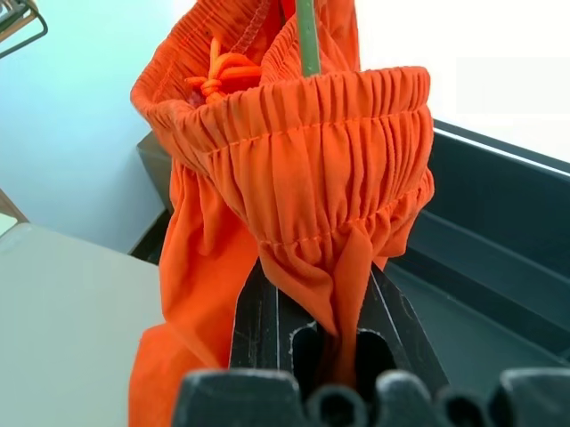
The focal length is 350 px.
How far does the camera sit from the spot at x=333, y=331 in inches? Just the number.
2.4
Can you tell how far the spot at x=189, y=266 is from the camera in inches? Just the number.
4.3
I want to know how far the spot at x=207, y=357 is from the spot at x=333, y=331. Measure in inches. Just the number.
2.3
